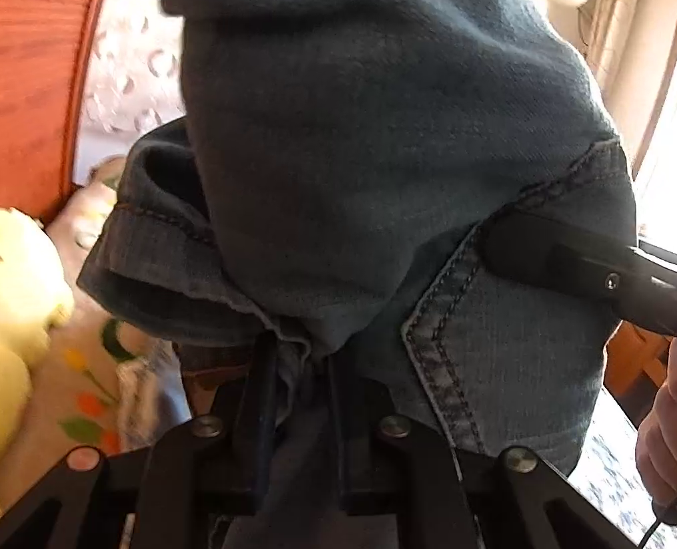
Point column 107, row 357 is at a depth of 571mm.
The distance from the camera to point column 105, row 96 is 1664mm.
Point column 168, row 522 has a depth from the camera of 54mm.
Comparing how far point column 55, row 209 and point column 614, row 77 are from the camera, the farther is point column 614, row 77.
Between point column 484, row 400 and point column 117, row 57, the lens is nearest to point column 484, row 400.
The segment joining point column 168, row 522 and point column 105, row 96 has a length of 2170mm.
